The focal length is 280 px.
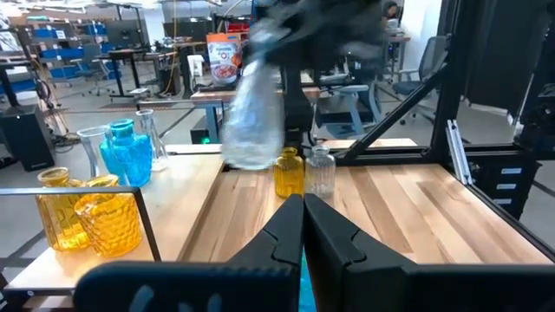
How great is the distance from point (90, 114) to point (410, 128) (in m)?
4.412

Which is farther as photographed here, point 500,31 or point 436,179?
point 500,31

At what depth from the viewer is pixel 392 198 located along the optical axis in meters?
0.561

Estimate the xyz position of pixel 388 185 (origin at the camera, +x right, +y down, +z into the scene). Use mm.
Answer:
(238, 60, 608)

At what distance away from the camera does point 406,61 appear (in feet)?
13.842

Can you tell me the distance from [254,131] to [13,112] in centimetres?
373.5

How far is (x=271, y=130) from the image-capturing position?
287 mm

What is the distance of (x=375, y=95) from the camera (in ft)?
6.680

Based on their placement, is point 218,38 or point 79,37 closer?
point 218,38

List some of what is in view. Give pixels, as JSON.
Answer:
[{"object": "clear ribbed glass vase", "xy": [254, 117]}]

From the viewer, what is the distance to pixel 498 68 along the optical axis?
132.54 inches

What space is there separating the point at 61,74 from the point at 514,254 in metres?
6.054

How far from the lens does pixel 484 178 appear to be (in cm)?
69.2

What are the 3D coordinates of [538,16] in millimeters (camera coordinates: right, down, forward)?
(2860, -1575, 3081)

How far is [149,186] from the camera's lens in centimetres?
55.7

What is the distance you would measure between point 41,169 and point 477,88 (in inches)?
202.40

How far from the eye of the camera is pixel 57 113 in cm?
368.9

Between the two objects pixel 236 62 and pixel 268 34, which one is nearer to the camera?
pixel 268 34
